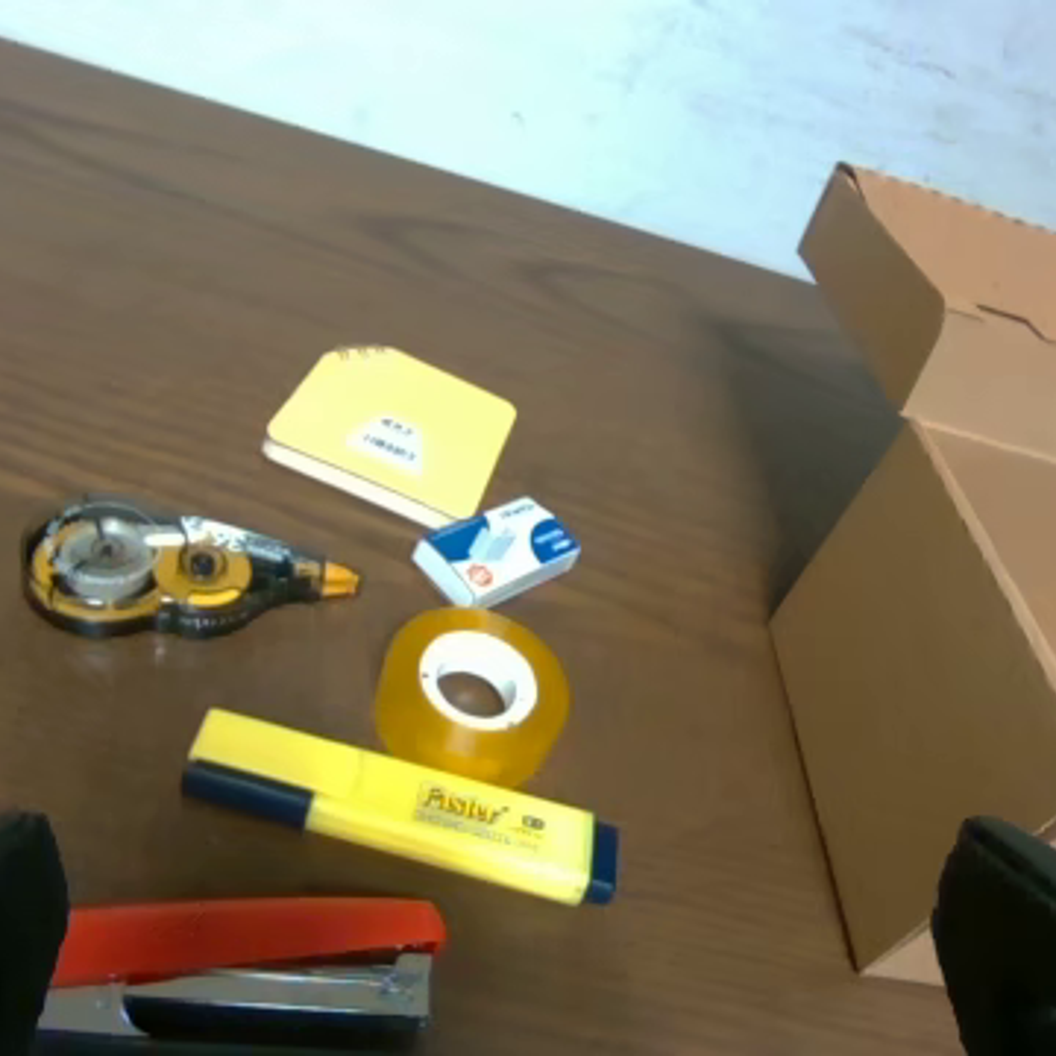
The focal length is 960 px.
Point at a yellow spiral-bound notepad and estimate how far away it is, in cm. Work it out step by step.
Pixel: (385, 426)
Opposite edges: (299, 390), (491, 472)
Size in the image = √((491 - 299)² + (472 - 390)²) = 209 px
Physical size ≈ 7.9 cm
Depth = focal length · physical size / size in the image = 960 · 7.9 / 209 = 36.3 cm
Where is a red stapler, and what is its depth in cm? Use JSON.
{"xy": [256, 969], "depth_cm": 20.6}
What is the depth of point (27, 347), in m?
0.35
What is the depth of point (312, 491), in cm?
34.3
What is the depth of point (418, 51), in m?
0.55
